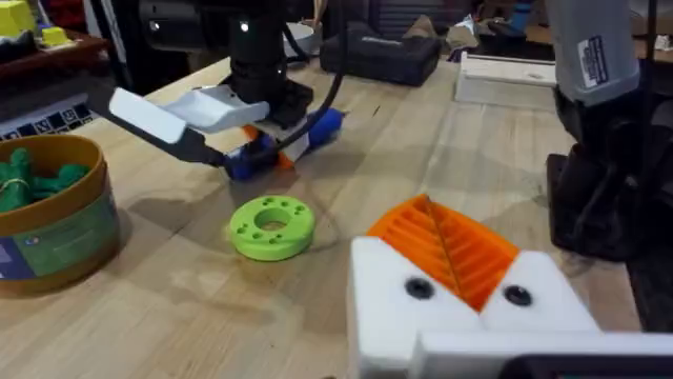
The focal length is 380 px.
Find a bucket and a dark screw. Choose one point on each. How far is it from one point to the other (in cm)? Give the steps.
Bucket: pixel (59, 233), depth ≈ 32.2 cm
Dark screw: pixel (419, 287), depth ≈ 11.4 cm
Difference across the image ≈ 25.6 cm
Depth difference = 32.2 − 11.4 = 20.8 cm
Total distance = √(difference across the image² + depth difference²) = √(25.6² + 20.8²) = 33.0 cm
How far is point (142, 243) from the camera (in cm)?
40.5
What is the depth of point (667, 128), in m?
0.352
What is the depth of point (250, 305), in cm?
34.3
